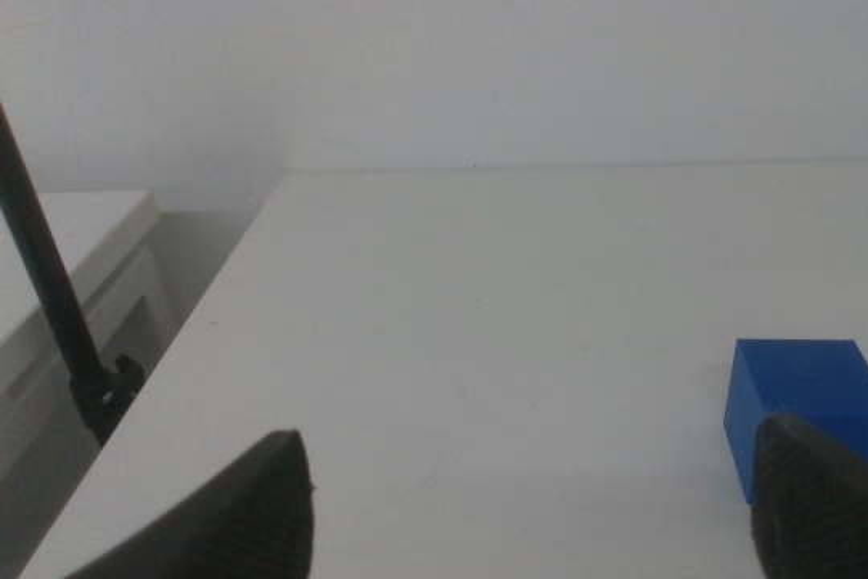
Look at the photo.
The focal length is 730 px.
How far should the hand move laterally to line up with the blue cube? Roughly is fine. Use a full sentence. Laterally, the blue cube lies away from the gripper tips by 114 mm right.
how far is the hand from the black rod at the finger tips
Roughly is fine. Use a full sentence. Measured from the fingertips, the black rod is 401 mm away.
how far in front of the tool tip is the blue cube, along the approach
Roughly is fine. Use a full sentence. The gripper's remaining advance to be level with the blue cube is 167 mm.
